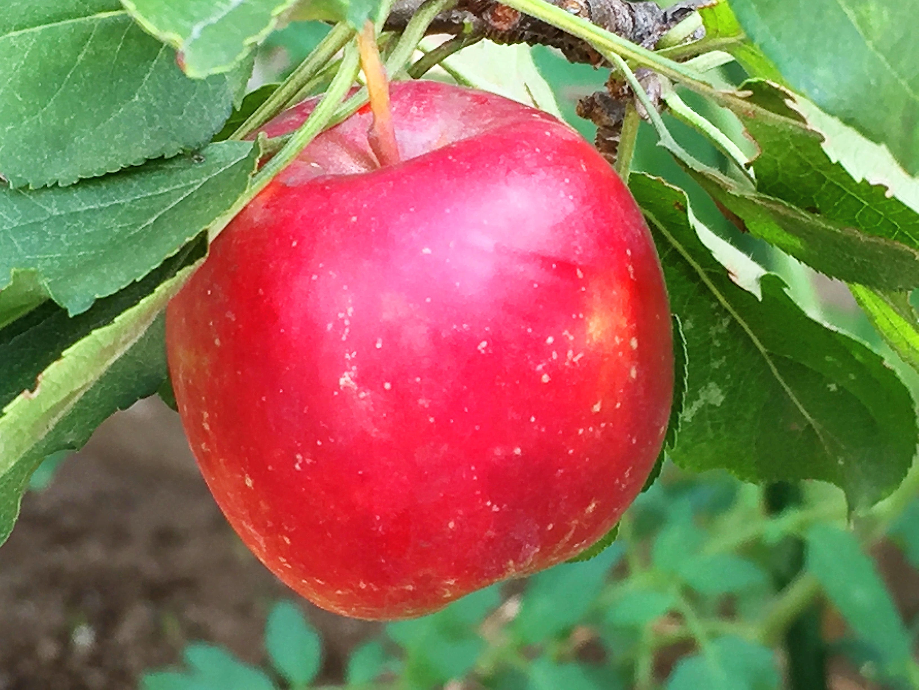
Question: In the real world, how wide is the red apple?
Answer: ~7 cm

Question: Looking at this photo, what's the depth of the red apple?
Answer: ~22 cm

Question: What's the range from the camera to the apple stem?
Answer: ~22 cm

